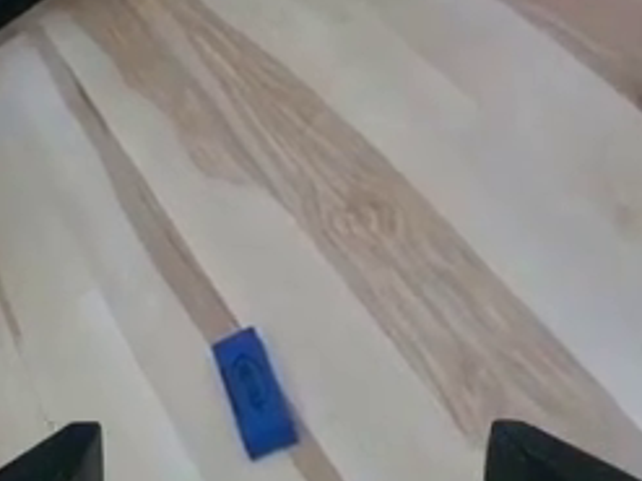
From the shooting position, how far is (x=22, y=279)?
37.4cm

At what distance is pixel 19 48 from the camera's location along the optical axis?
46.4 centimetres

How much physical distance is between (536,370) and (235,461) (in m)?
0.11

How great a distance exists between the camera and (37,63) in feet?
1.49

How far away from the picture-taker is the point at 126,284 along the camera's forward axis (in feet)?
1.18

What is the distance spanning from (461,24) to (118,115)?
0.17 meters

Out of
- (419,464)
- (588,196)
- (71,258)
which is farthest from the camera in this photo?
(71,258)

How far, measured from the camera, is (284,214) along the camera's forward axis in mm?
362

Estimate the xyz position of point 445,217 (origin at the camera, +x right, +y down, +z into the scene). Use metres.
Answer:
(0.048, -0.009, 0.345)

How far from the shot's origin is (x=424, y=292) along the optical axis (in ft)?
1.08

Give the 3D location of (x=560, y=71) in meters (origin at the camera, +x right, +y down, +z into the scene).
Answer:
(0.098, -0.070, 0.371)

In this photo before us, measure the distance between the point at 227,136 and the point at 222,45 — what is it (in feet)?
0.20

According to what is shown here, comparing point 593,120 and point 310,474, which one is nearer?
point 310,474

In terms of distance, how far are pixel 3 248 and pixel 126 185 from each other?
6.7 centimetres

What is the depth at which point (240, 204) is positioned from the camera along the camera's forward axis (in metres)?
0.37

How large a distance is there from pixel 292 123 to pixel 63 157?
117mm

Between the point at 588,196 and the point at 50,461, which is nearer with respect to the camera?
the point at 50,461

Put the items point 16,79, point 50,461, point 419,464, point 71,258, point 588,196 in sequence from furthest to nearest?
point 16,79 > point 71,258 > point 588,196 > point 419,464 > point 50,461

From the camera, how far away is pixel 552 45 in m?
0.38

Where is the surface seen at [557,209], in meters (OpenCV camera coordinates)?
(0.088, -0.011, 0.336)

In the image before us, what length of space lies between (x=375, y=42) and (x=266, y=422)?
19.2 cm

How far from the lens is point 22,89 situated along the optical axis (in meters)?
0.45

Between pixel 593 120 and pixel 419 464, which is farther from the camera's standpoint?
pixel 593 120
